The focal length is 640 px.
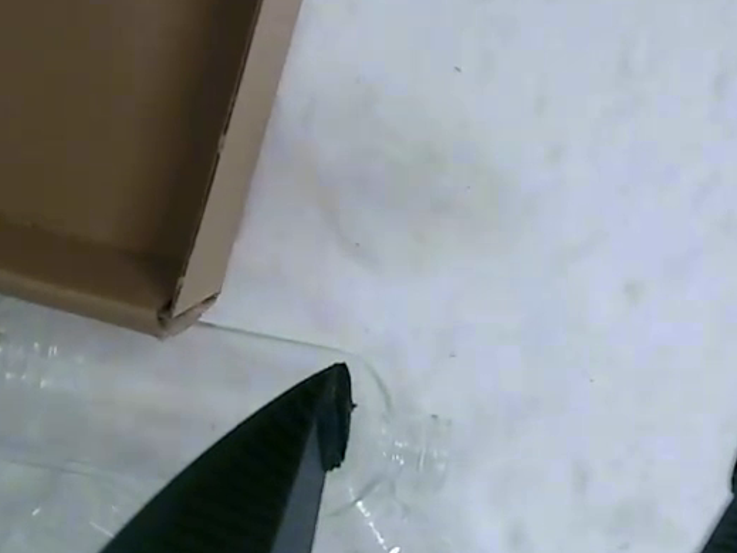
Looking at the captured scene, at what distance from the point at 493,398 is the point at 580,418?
0.086 feet

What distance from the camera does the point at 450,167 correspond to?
0.591 feet

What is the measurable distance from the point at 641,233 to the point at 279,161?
104 mm

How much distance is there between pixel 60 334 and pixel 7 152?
50 millimetres

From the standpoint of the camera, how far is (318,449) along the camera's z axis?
117 mm

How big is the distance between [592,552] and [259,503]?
0.448ft

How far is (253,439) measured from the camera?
0.355ft

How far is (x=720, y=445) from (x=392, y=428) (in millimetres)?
97

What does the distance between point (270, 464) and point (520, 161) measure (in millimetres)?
115

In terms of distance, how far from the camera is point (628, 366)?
0.19 metres

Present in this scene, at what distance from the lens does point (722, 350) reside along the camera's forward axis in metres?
0.19

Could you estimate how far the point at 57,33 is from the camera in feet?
0.55

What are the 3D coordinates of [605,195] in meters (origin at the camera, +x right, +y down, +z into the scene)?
(0.067, -0.023, 0.181)

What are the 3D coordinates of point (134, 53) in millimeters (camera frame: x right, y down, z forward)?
(-59, -57, 167)

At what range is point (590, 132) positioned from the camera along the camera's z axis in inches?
7.06

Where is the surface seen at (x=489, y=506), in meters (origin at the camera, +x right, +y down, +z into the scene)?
(0.036, 0.068, 0.189)

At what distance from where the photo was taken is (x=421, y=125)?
0.18 metres

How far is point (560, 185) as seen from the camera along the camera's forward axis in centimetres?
18.1
